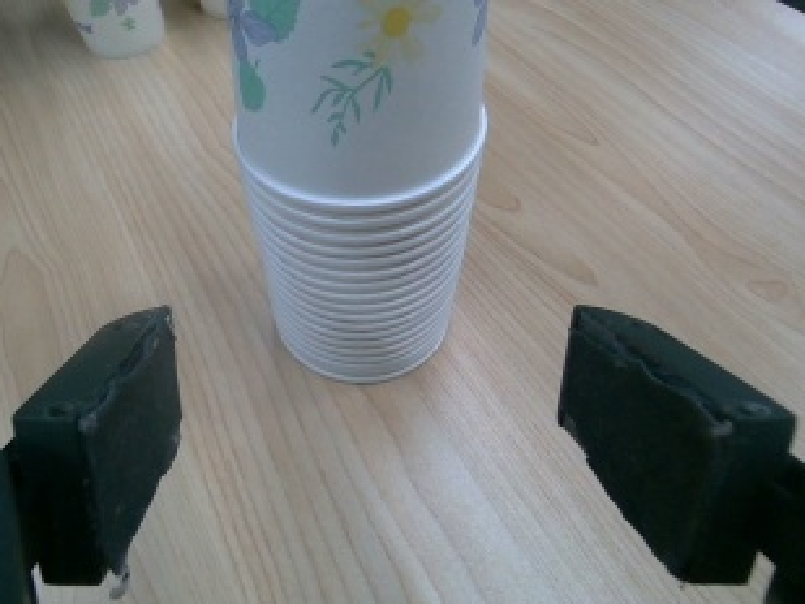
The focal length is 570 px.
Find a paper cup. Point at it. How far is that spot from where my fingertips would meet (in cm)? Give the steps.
Where the fingertips would meet: at (369, 344), depth ≈ 11.2 cm
Paper cup: at (123, 37), depth ≈ 35.4 cm
Ahead = object depth - fingertip depth = 35.4 - 11.2 = 24.2 cm
Right of the fingertips ≈ -13.5 cm
Down from the fingertips ≈ -17.9 cm
Distance = sqrt(ahead^2 + right^2 + down^2) = sqrt(24.2^2 + (-13.5)^2 + (-17.9)^2) = 33.0 cm
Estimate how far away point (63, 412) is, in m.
0.067
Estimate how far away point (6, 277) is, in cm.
26.3
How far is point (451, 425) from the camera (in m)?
0.207
